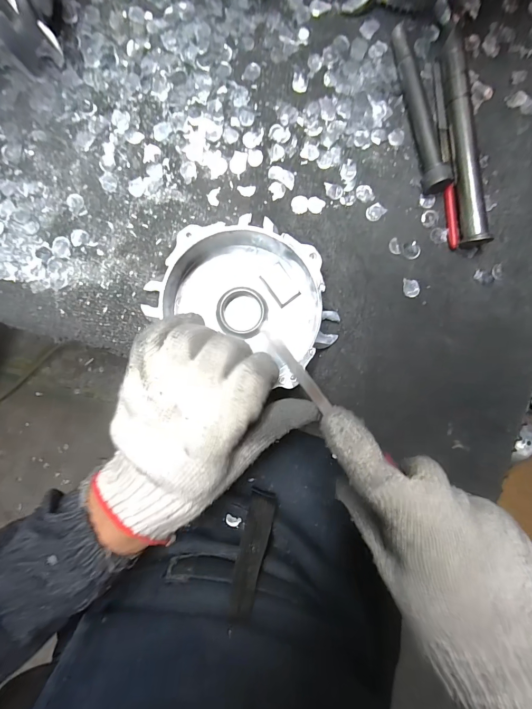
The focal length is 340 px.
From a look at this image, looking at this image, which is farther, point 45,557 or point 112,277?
point 112,277

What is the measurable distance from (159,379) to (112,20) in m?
0.339

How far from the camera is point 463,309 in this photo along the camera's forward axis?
0.307m

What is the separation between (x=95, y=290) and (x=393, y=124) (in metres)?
0.312

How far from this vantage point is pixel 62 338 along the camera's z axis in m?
0.295

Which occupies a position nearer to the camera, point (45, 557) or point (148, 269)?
point (45, 557)

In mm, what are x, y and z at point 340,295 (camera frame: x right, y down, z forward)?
(68, -54, 305)

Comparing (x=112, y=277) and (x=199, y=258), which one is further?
(x=112, y=277)

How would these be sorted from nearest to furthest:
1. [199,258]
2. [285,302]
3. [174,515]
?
[174,515], [199,258], [285,302]

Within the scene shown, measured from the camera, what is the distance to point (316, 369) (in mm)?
302

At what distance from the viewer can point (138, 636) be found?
0.751 feet

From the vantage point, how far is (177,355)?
214 mm

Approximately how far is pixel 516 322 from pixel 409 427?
0.138m

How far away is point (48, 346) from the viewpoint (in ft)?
3.409

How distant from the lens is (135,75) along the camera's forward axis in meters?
0.302

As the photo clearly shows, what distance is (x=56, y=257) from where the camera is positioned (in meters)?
0.297

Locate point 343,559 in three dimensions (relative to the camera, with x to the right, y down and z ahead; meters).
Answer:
(0.077, 0.203, 0.331)

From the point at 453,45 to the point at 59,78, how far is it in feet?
1.154

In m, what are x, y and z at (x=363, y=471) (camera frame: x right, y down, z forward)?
(0.064, 0.077, 0.220)

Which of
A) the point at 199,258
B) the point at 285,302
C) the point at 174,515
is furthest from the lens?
the point at 285,302

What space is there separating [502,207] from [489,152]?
53 millimetres

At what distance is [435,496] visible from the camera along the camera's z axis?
218 mm

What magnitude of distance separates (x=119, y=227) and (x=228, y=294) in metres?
0.117
